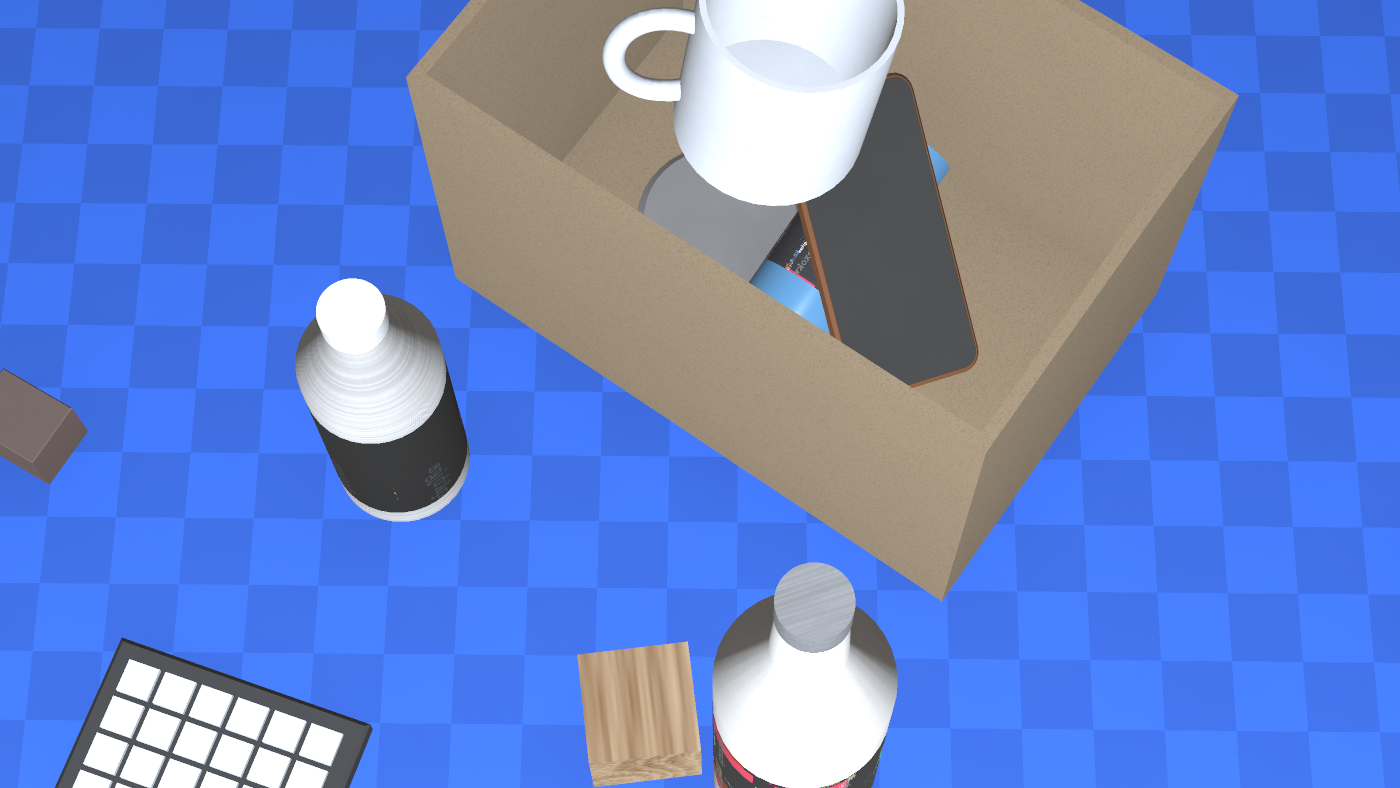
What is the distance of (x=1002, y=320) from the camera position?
1283 mm

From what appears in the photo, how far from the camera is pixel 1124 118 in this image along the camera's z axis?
45.25 inches

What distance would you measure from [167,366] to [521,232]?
0.23m

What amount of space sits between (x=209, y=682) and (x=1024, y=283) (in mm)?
455

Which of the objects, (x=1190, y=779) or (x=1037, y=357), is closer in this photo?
(x=1037, y=357)

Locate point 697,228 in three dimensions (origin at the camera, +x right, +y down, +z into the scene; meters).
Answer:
(-0.001, -0.083, 1.264)

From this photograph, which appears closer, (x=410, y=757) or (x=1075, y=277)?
(x=410, y=757)

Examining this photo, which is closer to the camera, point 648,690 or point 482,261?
point 648,690

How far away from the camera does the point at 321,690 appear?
1.22m

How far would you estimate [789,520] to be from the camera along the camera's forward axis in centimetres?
124.9

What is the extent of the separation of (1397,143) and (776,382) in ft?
1.34

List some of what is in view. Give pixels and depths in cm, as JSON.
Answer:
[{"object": "block", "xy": [640, 714], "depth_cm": 116.2}]

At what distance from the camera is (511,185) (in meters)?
1.12

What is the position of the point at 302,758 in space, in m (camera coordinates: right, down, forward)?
(-0.189, 0.173, 1.194)

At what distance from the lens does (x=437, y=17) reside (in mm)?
1351

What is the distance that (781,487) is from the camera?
124.4 centimetres

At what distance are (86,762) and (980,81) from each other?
53.5 cm

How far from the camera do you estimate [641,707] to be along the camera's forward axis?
1.16m
